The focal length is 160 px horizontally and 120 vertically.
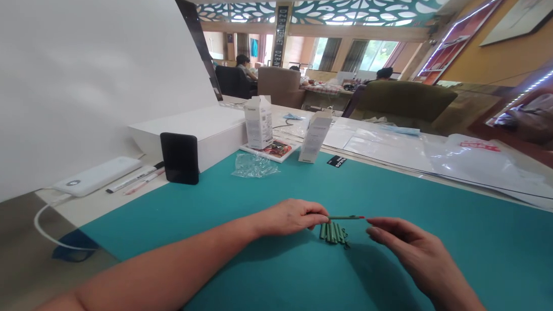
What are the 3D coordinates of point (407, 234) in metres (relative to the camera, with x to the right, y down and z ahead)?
(0.194, 0.156, 0.233)

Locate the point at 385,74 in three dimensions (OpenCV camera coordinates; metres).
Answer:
(1.731, -1.700, 2.499)

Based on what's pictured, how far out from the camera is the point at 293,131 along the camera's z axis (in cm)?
74.9

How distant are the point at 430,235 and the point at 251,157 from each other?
17.56 inches

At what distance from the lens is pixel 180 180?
0.408 m

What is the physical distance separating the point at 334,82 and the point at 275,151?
157.59 inches

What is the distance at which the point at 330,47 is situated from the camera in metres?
5.561

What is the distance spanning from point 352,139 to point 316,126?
0.432 m

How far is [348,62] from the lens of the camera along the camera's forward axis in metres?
5.996

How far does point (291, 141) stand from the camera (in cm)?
65.4

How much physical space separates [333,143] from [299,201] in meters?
0.540

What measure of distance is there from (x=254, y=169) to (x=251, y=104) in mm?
262

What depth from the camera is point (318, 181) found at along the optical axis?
0.480 metres

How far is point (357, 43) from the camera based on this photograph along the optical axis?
194.40 inches

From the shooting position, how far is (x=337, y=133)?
84.5 cm

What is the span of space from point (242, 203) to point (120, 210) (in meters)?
0.240

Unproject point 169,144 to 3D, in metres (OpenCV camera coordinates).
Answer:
(-0.248, -0.033, 0.370)

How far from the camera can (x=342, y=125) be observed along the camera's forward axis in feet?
3.212

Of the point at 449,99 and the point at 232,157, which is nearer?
the point at 232,157
